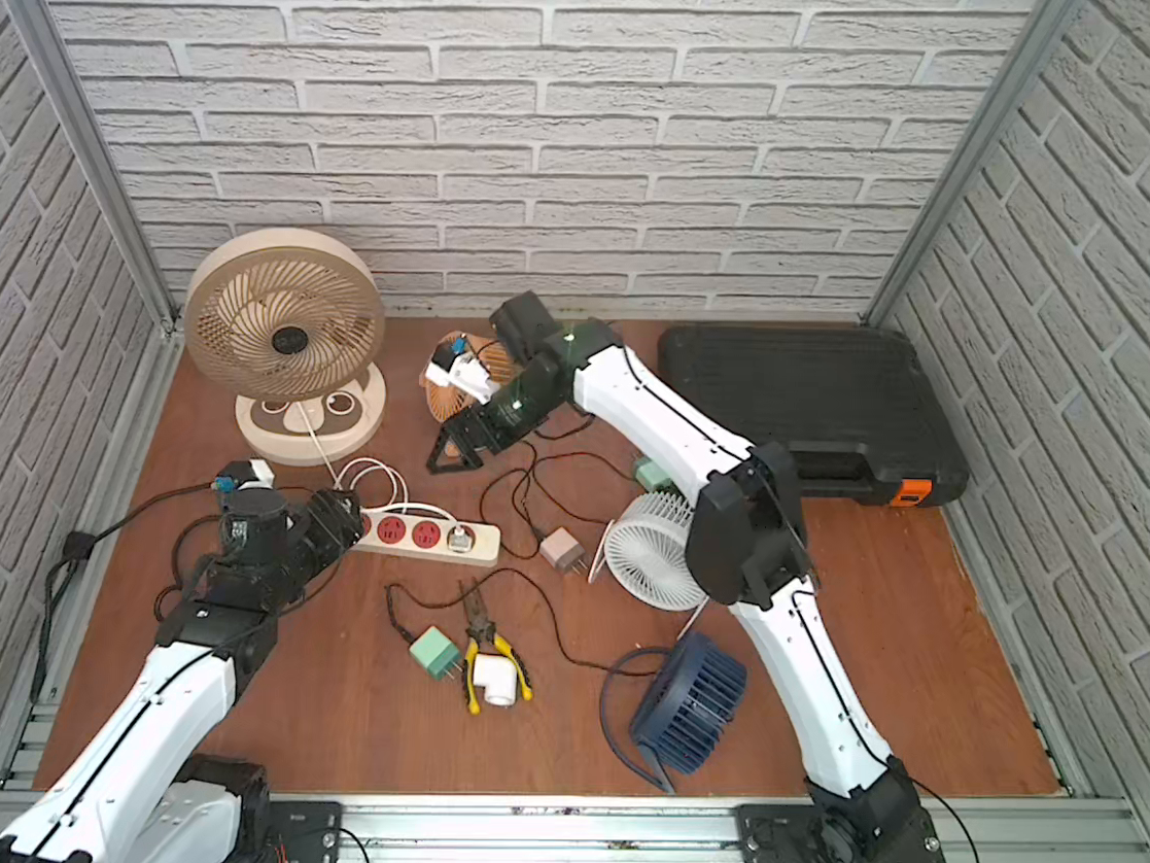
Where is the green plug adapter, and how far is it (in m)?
(432, 650), 0.858 m
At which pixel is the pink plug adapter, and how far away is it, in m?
(561, 549), 0.946 m
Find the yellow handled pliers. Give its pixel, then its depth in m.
(480, 633), 0.885 m
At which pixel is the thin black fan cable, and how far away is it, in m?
(410, 637), 0.878 m
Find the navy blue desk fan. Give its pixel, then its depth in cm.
(688, 703), 72.0 cm
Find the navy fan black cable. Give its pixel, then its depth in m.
(648, 648), 0.886 m
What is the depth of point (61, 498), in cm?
98.2
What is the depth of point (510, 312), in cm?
82.6
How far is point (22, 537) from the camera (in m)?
0.89
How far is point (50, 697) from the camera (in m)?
0.87
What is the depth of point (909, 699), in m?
0.86
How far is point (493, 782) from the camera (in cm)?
79.8
